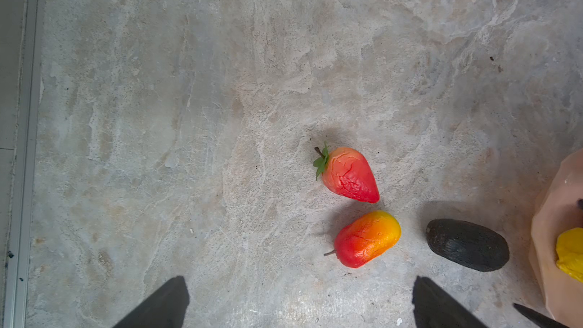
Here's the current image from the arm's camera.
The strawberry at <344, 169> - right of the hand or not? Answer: Yes.
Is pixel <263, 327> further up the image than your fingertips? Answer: No.
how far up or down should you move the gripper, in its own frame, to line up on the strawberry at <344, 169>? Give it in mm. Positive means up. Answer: -56
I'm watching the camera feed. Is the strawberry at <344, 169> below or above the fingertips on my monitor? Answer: Above.
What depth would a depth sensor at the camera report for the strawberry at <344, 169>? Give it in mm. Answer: 267
